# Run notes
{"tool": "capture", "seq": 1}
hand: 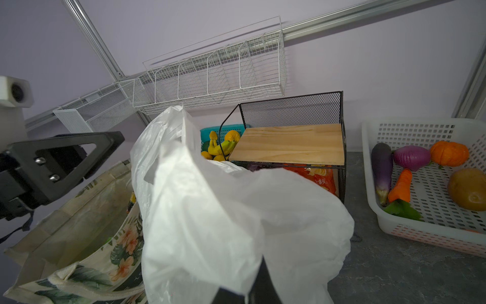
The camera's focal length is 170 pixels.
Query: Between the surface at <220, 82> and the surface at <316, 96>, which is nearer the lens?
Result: the surface at <316, 96>
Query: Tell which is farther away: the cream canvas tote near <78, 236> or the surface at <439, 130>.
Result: the surface at <439, 130>
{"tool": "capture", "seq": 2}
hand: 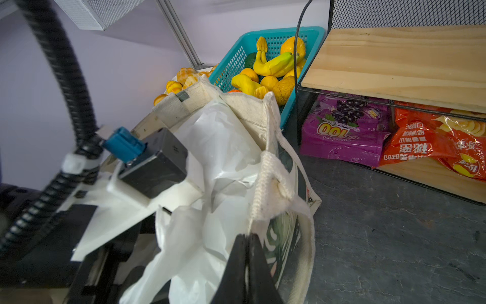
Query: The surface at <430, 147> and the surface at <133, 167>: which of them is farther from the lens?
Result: the surface at <430, 147>
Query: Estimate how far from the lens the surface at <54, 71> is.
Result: approx. 74 mm
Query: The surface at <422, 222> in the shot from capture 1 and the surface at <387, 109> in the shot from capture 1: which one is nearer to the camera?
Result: the surface at <422, 222> in the shot from capture 1
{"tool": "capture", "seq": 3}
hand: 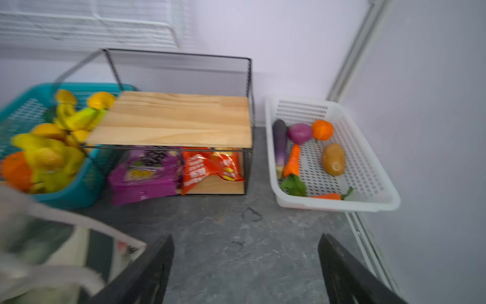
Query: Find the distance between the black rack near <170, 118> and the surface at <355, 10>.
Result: approx. 505 mm
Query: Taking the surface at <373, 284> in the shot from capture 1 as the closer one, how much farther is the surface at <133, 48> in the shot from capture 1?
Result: approx. 348 mm
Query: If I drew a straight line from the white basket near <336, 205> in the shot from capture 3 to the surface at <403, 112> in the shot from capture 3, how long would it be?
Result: approx. 246 mm
